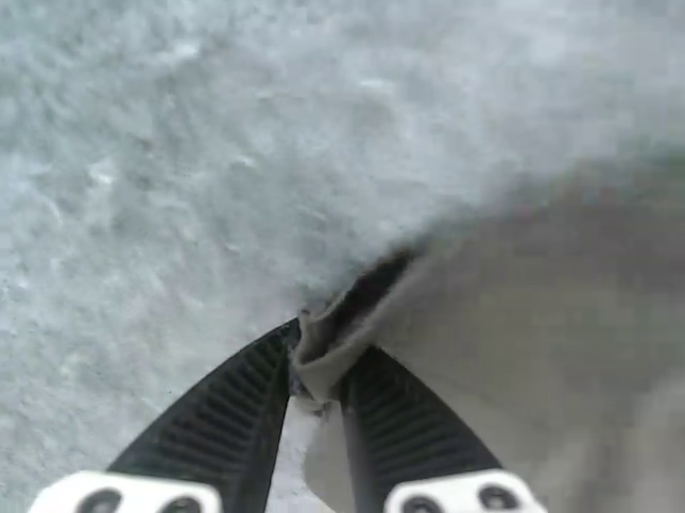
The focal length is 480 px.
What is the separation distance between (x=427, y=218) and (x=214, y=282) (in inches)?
2.12

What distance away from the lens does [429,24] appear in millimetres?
80

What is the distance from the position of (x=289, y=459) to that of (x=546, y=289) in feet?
0.326

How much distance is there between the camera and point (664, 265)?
0.341ft

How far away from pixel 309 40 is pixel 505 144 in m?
0.041

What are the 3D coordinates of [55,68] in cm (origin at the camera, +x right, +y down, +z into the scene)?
(-5.5, -3.5, 8.9)

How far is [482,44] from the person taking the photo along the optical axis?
81 millimetres

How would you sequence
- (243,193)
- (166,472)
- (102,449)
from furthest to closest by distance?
(102,449)
(243,193)
(166,472)

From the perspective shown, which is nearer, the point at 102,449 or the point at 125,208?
the point at 125,208

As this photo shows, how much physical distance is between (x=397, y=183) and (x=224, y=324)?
0.198ft

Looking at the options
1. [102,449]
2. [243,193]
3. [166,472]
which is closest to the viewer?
[166,472]

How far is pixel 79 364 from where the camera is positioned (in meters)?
0.139

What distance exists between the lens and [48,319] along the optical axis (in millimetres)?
129

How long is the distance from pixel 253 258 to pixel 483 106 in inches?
2.35

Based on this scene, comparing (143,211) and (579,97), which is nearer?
(579,97)

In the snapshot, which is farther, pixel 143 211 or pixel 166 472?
pixel 143 211

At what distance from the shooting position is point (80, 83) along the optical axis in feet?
0.295

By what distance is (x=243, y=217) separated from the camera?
10.6 cm

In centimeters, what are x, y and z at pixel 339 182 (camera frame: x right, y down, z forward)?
(-0.3, -1.5, 9.9)

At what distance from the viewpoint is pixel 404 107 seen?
0.089m

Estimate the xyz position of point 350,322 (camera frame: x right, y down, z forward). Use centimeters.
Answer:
(-0.1, 1.6, 11.6)

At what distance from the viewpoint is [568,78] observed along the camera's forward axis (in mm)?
84

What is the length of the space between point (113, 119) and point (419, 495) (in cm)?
8.7
